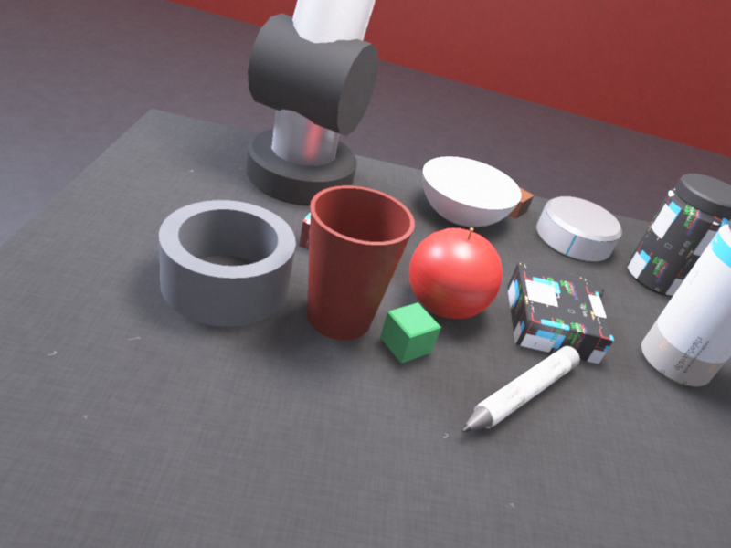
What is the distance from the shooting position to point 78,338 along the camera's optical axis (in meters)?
0.399

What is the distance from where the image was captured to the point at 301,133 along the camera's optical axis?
56.6cm

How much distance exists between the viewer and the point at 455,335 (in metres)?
0.480

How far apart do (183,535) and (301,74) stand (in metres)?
0.390

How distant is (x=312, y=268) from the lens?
41.9cm

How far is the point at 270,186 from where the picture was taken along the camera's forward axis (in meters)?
0.582

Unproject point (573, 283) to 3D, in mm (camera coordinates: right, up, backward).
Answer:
(190, -9, -523)

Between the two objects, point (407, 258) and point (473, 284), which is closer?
point (473, 284)

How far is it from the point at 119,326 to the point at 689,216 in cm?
50.8

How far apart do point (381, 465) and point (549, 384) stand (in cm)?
15.8

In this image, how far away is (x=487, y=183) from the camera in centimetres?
66.1

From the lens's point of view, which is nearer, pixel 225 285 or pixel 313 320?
pixel 225 285

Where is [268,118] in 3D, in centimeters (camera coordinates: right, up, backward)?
(-47.7, 76.3, -280.6)

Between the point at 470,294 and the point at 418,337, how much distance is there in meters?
0.058

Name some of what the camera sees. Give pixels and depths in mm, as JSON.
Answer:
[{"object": "box", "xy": [557, 312], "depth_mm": 483}, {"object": "can", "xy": [578, 229], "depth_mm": 595}, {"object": "jar", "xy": [681, 233], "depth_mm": 550}]

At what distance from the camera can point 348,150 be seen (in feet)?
2.082

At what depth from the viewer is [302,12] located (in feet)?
1.723
